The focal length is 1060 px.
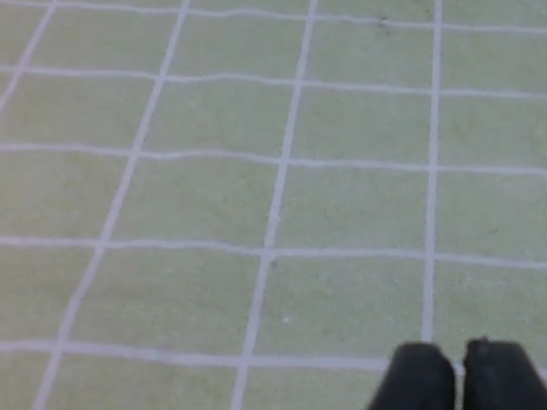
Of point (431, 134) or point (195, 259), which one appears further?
point (431, 134)

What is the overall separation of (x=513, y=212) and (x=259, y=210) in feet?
0.252

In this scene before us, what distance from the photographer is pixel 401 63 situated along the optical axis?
1.230ft

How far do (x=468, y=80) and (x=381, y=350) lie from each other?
0.122m

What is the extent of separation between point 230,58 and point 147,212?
7.9 centimetres

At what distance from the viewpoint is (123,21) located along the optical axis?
0.397 metres

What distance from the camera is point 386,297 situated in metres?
0.298

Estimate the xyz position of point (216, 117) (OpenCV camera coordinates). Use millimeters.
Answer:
(-18, -29, 357)

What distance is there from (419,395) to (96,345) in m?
0.202

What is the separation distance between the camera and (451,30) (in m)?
0.388

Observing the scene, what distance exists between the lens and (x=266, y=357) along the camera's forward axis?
0.285 meters

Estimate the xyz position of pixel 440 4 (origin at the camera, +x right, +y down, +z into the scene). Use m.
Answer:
(0.063, -0.077, 0.401)

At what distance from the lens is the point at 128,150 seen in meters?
0.347

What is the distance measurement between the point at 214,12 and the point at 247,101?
0.055m

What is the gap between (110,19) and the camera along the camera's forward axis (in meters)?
0.398

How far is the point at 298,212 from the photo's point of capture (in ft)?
1.062

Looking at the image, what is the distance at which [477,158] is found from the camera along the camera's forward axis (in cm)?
33.8

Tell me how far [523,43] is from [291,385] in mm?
170

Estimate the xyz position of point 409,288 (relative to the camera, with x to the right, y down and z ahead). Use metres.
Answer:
(0.038, 0.024, 0.299)

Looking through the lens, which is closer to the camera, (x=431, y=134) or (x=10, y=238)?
(x=10, y=238)
